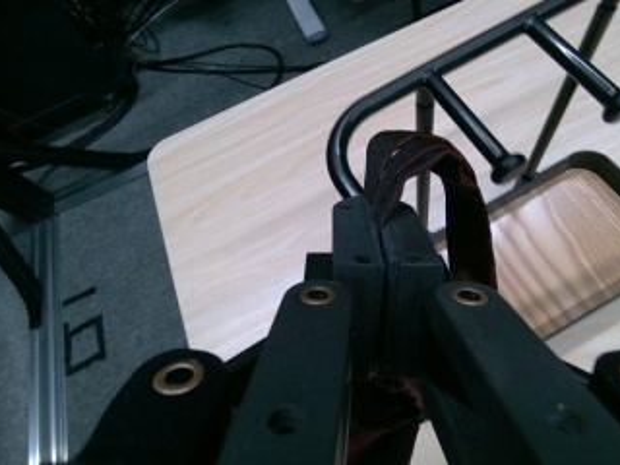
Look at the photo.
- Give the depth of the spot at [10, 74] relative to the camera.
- The spot at [10, 74] lies at roughly 1.272 metres from the camera.
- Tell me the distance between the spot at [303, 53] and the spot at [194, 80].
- The 3D distance between the spot at [303, 53] and the spot at [194, 80] comes to 0.386 metres.
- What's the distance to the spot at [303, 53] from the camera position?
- The range from the camera to the spot at [303, 53] is 1.382 metres.
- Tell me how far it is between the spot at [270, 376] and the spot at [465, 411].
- The distance separating the spot at [270, 376] and the spot at [465, 411] is roughly 0.035 metres.
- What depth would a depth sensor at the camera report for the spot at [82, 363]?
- The spot at [82, 363] appears at a camera distance of 1.100 metres.
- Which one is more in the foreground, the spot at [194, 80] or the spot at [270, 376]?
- Measured from the camera, the closer of the spot at [194, 80] and the spot at [270, 376] is the spot at [270, 376].
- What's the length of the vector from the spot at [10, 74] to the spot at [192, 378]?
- The direct distance between the spot at [10, 74] and the spot at [192, 378] works out to 1.549 metres.
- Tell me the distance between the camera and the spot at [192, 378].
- Measured from the camera, the spot at [192, 378] is 0.063 metres away.
